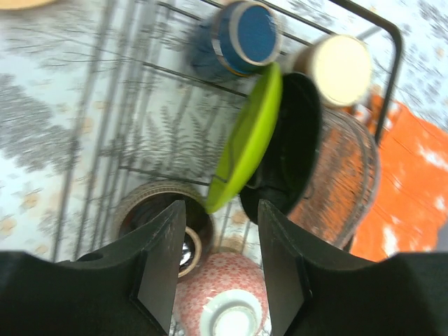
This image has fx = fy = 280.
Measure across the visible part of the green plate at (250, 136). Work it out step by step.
Actual size ≈ 13.3 cm
Edge pixels: (218, 209), (280, 70)
Size in pixels = √((280 − 218)² + (209 − 70)²) = 152 px
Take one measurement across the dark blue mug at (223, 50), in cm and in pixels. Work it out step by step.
Actual size ≈ 9.2 cm
Edge pixels: (194, 70), (274, 17)
Size in pixels = √((274 − 194)² + (70 − 17)²) = 96 px
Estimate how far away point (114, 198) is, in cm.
30.9
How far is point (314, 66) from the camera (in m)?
0.240
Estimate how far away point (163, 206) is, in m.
0.264
